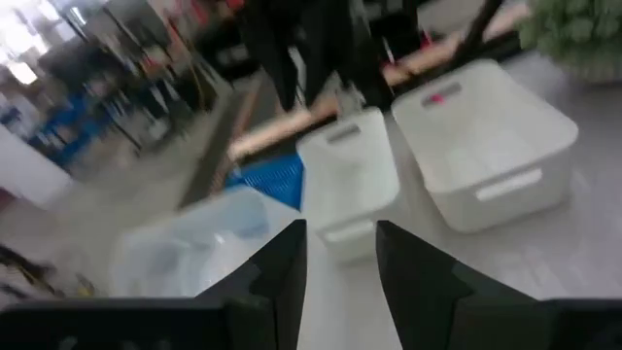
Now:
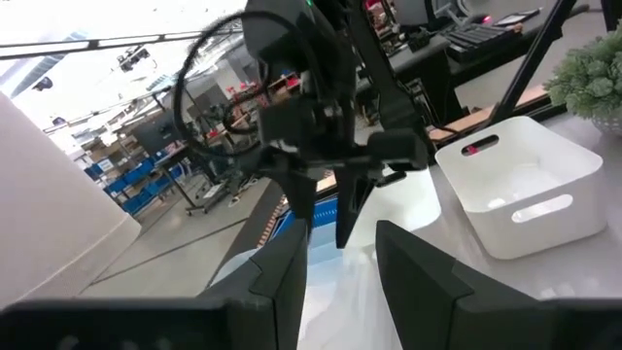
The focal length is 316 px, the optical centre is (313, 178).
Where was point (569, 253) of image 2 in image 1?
[530, 225]
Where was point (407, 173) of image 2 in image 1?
[361, 128]
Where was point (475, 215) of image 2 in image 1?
[439, 194]
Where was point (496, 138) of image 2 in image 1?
[459, 88]
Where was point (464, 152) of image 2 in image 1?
[424, 104]
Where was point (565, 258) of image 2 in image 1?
[526, 231]
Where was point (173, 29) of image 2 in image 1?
out of view
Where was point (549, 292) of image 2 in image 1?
[512, 268]
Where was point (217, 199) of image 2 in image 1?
[164, 137]
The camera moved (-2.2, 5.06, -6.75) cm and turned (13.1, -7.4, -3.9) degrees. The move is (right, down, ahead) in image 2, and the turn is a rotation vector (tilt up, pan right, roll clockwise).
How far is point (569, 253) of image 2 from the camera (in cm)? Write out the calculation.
Same point in image 1: (530, 225)
Lens distortion: small
Corrected for the turn = (530, 225) rotated by (-13.1, 7.4, 3.9) degrees = (609, 333)
Parallax in y = 333 - 253 = 80 px
Pixels from centre = 333 - 178 = 155 px
Depth = (focal length * move down - pixels from centre * move ahead) / parallax = (316 * 5.06 - 155 * (-6.75)) / 80 = (1598.96 - (-1046.25)) / 80 = 2645.21 / 80 = 33.1 cm
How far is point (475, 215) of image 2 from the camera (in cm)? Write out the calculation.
Same point in image 1: (439, 194)
Lens distortion: small
Corrected for the turn = (439, 194) rotated by (-13.1, 7.4, 3.9) degrees = (492, 283)
Parallax in y = 283 - 215 = 68 px
Pixels from centre = 283 - 178 = 105 px
Depth = (focal length * move down - pixels from centre * move ahead) / parallax = (316 * 5.06 - 105 * (-6.75)) / 68 = (1598.96 - (-708.75)) / 68 = 2307.71 / 68 = 33.9 cm
